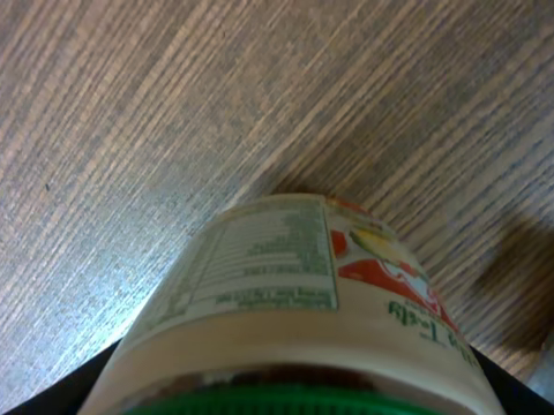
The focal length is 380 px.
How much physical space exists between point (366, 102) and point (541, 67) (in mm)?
43

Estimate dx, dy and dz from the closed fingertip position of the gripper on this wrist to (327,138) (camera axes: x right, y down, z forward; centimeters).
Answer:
(1.0, -5.4, 1.0)

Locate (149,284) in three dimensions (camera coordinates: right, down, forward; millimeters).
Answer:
(-42, 26, 127)

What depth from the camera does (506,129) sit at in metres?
0.093

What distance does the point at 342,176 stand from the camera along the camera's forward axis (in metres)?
0.105

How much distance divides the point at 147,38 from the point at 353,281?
95mm

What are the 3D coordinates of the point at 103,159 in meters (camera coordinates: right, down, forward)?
(-0.056, -0.016, 0.123)

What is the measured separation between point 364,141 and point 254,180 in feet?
0.110

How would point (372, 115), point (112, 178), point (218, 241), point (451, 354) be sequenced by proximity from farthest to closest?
point (112, 178) > point (372, 115) > point (218, 241) > point (451, 354)

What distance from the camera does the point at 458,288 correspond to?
10.2cm

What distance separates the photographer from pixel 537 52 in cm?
8.9

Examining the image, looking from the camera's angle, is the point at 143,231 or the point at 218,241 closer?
the point at 218,241

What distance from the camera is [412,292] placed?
6.9 centimetres

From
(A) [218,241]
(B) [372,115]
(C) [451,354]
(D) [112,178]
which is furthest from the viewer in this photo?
(D) [112,178]

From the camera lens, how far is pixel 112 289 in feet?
0.429

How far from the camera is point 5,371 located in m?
0.150

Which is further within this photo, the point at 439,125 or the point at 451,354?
the point at 439,125

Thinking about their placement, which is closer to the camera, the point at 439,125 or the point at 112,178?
the point at 439,125

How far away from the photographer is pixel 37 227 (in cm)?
13.5

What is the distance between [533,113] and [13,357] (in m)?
0.193

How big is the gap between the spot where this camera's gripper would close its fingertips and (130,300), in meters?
0.064

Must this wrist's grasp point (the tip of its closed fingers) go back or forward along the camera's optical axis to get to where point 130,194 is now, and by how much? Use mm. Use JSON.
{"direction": "forward", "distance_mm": 28}

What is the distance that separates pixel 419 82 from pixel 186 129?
2.68 inches

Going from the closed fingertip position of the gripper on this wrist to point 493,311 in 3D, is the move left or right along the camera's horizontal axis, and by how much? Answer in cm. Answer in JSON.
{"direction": "right", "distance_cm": 5.5}

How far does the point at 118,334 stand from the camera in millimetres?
134

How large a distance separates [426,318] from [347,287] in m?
0.015

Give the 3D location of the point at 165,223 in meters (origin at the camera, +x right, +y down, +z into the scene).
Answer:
(-0.035, 0.005, 0.121)
